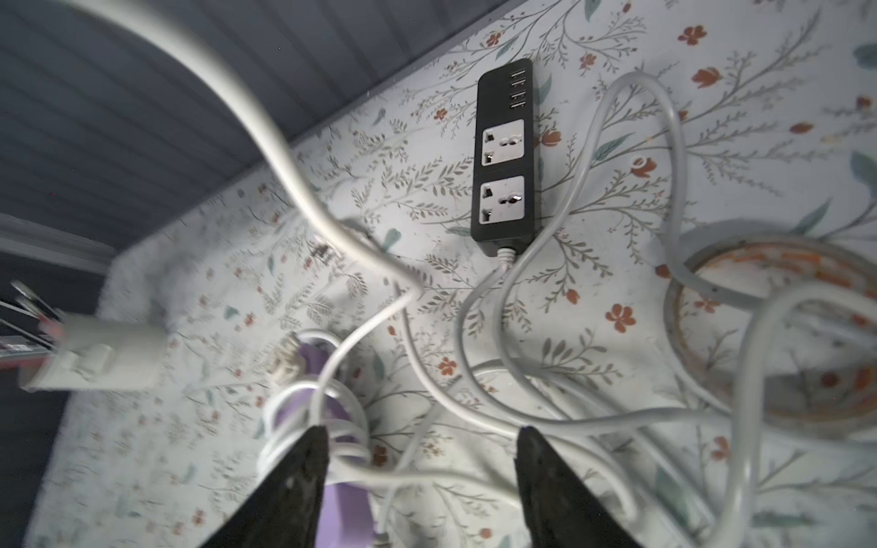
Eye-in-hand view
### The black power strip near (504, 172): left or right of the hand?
Right!

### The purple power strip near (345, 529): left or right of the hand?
Left!

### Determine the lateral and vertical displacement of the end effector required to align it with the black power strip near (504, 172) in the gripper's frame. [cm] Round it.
It's 6 centimeters right and 4 centimeters up in the gripper's frame.

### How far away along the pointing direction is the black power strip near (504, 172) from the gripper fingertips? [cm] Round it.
19 centimeters ahead.

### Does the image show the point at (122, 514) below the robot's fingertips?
Yes.

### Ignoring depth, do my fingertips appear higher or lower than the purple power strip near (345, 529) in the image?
The fingertips are higher in the image.

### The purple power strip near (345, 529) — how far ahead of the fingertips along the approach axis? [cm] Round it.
That'd be 3 centimeters.

